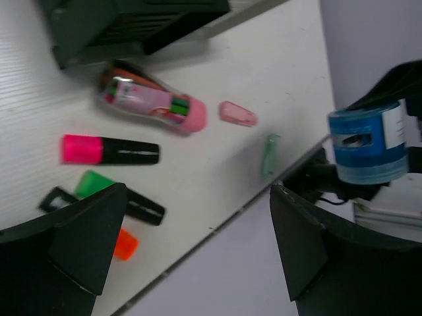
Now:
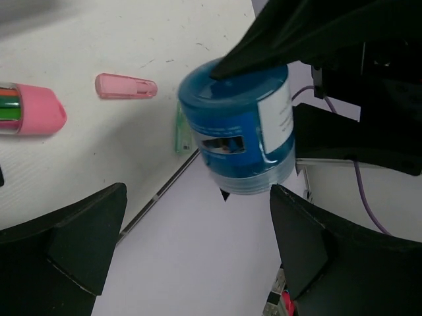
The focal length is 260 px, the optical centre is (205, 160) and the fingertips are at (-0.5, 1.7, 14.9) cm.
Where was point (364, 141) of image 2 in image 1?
out of view
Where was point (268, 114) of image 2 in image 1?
[389, 121]
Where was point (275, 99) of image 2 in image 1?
[393, 112]
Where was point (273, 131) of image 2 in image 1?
[391, 134]
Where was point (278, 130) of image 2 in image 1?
[395, 134]
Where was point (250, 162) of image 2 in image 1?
[375, 153]
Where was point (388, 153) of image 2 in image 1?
out of view
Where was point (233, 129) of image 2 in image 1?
[366, 127]
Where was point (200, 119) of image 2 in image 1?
[345, 123]
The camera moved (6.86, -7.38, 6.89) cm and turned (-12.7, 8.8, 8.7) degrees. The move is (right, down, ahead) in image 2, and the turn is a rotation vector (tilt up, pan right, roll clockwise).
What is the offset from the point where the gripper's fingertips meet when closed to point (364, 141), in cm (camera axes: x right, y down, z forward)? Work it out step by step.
Match in image 1: out of view, so can't triangulate
Depth ≈ 17.6 cm
Right of the camera = (x - centre x) * depth / focal length = (364 - 205) * 17.6 / 260 = 10.8 cm
Down from the camera = (y - centre y) * depth / focal length = (141 - 160) * 17.6 / 260 = -1.3 cm
Offset = (right, down, depth) - fingertips = (10.8, -1.3, 17.6) - (-0.5, 1.7, 14.9) = (11.3, -3.0, 2.7) cm
Would the fingertips close on that exact spot? no
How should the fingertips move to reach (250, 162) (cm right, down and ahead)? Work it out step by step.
Match in image 1: (375, 153)
Lens distortion: small
Without the rotation = (375, 153) rotated by (12.7, -8.8, -8.7) degrees = (321, 75)
Shift in y = 75 - 162 = -87 px
Pixels from centre = 75 - 160 = -85 px
Depth = (focal length * move down - pixels from centre * move ahead) / shift = (260 * (-7.38) - (-85) * 6.89) / (-87) = (-1918.8 - (-585.65)) / (-87) = -1333.15 / (-87) = 15.3 cm
Right of the camera = (x - centre x) * depth / focal length = (250 - 205) * 15.3 / 260 = 2.6 cm
Down from the camera = (y - centre y) * depth / focal length = (162 - 160) * 15.3 / 260 = 0.1 cm
Offset = (right, down, depth) - fingertips = (2.6, 0.1, 15.3) - (-0.5, 1.7, 14.9) = (3.1, -1.6, 0.4) cm
Would the fingertips close on that exact spot? maybe
